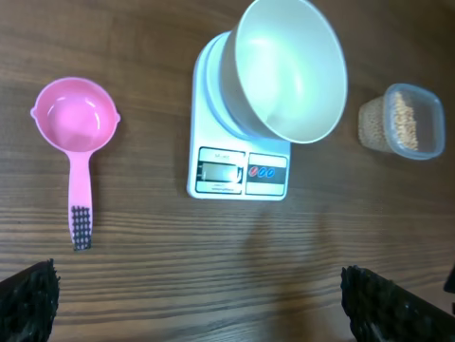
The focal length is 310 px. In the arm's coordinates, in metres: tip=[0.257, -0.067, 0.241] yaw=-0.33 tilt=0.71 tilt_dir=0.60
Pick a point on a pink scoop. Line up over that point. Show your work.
Pink scoop: at (75, 114)
Going straight down, the gripper lands at: (93, 224)
Error right in the picture ≈ -0.024 m
Error up in the picture ≈ 0.112 m
Picture right, in the arm's axes = (cos(yaw), sin(yaw)) = (cos(-0.33), sin(-0.33)) = (0.946, -0.324)
Picture up, in the arm's axes = (-sin(yaw), cos(yaw)) = (0.324, 0.946)
Move = error right × picture right + error up × picture up = -0.024 × (0.946, -0.324) + 0.112 × (0.324, 0.946) = (0.014, 0.114) m
Target = tip + move = (0.257, -0.067) + (0.014, 0.114) = (0.271, 0.047) m
Length of the move = √(0.014² + 0.114²) = 0.115 m
Lined up before the move (within 0.02 m)? 0.115 ≥ 0.02, so no
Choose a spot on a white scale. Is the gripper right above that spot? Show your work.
White scale: at (239, 161)
Going straight down, the gripper lands at: (93, 224)
Error right in the picture ≈ 0.170 m
Error up in the picture ≈ 0.076 m
Picture right, in the arm's axes = (cos(yaw), sin(yaw)) = (cos(-0.33), sin(-0.33)) = (0.946, -0.324)
Picture up, in the arm's axes = (-sin(yaw), cos(yaw)) = (0.324, 0.946)
Move = error right × picture right + error up × picture up = 0.170 × (0.946, -0.324) + 0.076 × (0.324, 0.946) = (0.185, 0.017) m
Target = tip + move = (0.257, -0.067) + (0.185, 0.017) = (0.442, -0.050) m
Length of the move = √(0.185² + 0.017²) = 0.186 m
Lined up (within 0.02 m)? 0.186 ≥ 0.02, so no
